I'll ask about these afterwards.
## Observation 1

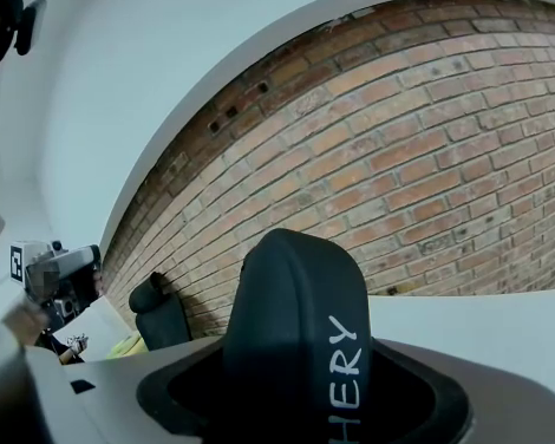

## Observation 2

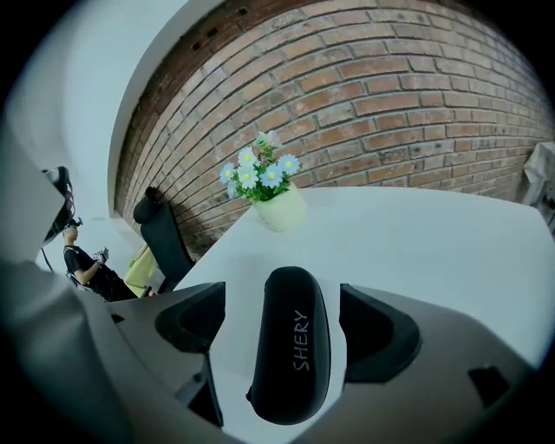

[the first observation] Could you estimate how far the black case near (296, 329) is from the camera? Approx. 7.5 centimetres
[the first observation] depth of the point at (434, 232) Approx. 42.3 centimetres
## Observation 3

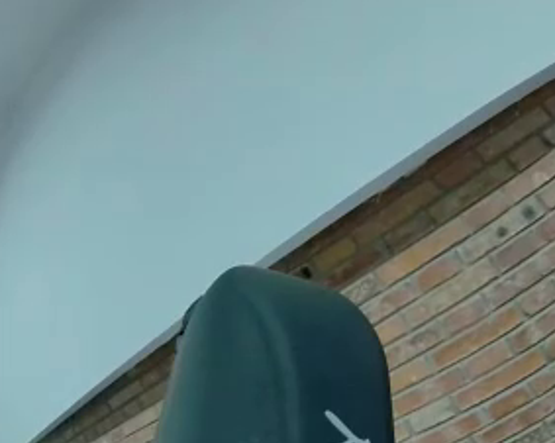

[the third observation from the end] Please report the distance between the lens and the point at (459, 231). Approx. 39.3 centimetres
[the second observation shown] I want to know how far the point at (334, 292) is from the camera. Approx. 14.9 centimetres
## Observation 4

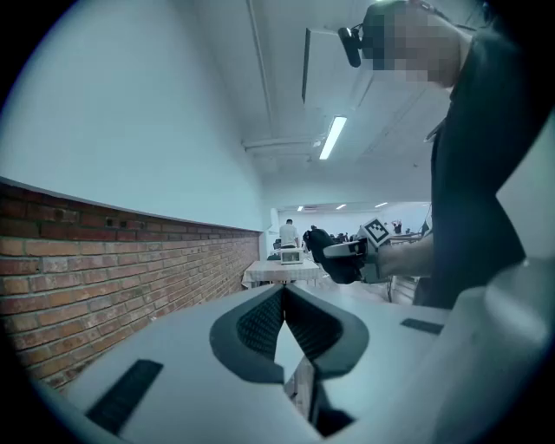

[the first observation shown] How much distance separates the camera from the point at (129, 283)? Approx. 114.4 centimetres
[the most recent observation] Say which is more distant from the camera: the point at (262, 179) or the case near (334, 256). The point at (262, 179)
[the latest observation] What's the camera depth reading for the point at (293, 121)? Approx. 196.2 centimetres
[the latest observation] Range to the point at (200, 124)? Approx. 83.0 centimetres
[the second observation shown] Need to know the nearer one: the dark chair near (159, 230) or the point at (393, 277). The point at (393, 277)
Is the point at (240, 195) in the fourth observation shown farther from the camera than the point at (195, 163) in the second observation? Yes
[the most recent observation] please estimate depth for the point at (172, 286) Approx. 69.7 centimetres
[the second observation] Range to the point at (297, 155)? Approx. 42.7 centimetres
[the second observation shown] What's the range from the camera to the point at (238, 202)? Approx. 62.5 centimetres
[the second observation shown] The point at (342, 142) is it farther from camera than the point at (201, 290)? Yes
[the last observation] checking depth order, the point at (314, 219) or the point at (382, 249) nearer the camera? The point at (382, 249)
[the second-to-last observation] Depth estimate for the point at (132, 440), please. Approx. 85.0 centimetres
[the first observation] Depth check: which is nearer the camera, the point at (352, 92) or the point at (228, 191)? The point at (352, 92)
